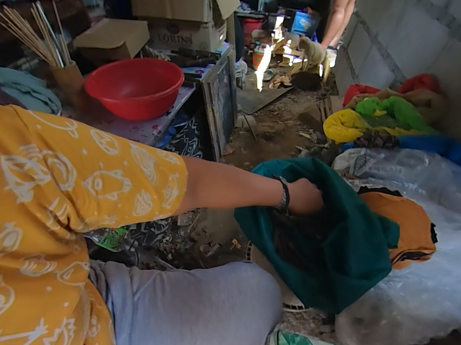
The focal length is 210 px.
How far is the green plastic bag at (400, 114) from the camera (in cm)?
69.2
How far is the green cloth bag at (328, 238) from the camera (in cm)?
48.9
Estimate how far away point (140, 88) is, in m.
0.696
